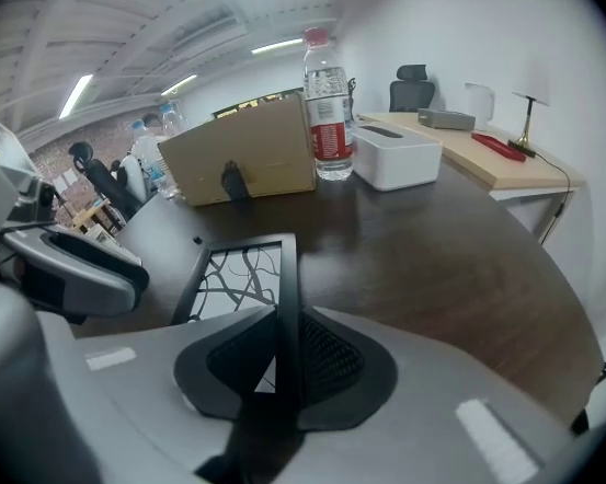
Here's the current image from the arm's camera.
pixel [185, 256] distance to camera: 7 inches
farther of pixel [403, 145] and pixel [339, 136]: Pixel [339, 136]
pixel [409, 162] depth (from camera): 7 inches
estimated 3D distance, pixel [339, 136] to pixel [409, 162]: 4 inches
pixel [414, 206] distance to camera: 7 inches
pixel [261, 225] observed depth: 8 inches
